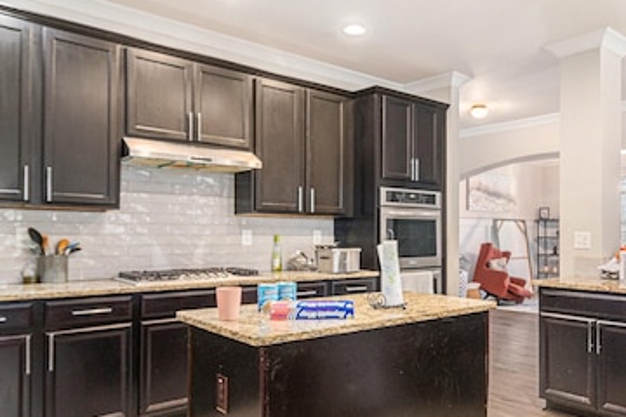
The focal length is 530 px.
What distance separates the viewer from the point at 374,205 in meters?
4.49

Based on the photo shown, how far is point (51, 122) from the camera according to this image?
3.44 m

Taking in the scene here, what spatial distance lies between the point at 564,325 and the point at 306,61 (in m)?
3.08

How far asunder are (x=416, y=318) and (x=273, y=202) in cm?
240

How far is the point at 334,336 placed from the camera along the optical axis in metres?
1.87

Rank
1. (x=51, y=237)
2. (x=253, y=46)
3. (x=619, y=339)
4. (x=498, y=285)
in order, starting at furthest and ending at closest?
1. (x=498, y=285)
2. (x=253, y=46)
3. (x=51, y=237)
4. (x=619, y=339)

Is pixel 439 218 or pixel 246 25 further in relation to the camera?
pixel 439 218

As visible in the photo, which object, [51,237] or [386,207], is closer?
[51,237]

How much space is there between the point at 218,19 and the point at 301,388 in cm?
303

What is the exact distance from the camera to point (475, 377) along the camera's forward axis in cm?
231

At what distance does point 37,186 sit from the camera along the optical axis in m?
3.39

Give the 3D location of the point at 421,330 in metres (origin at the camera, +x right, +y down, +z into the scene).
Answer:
(0.46, 0.51, 2.13)

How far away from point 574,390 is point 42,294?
323cm

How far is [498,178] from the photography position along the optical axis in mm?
10285

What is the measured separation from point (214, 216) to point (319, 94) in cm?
134

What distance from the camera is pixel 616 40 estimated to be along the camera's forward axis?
3.84 meters

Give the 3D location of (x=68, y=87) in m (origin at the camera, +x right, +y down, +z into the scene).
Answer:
(-1.44, -0.71, 3.52)

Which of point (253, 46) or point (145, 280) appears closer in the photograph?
point (145, 280)

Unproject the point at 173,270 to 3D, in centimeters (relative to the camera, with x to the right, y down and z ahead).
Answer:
(-99, 46, 400)

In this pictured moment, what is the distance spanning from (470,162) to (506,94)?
6.11 ft

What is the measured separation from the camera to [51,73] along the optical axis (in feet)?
11.4

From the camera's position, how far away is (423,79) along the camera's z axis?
205 inches

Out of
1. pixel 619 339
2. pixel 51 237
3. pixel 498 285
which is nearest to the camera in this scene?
pixel 619 339
